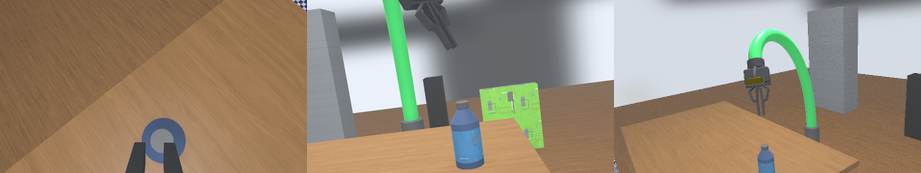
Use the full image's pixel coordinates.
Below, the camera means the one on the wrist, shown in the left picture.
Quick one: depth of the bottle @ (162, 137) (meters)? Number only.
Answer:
0.242
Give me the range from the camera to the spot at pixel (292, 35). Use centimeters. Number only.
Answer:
41.9
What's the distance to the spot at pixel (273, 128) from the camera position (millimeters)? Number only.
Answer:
373
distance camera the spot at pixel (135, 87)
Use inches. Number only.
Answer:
16.6
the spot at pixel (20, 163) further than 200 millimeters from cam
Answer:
Yes
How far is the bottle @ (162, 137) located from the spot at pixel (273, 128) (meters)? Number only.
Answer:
0.263
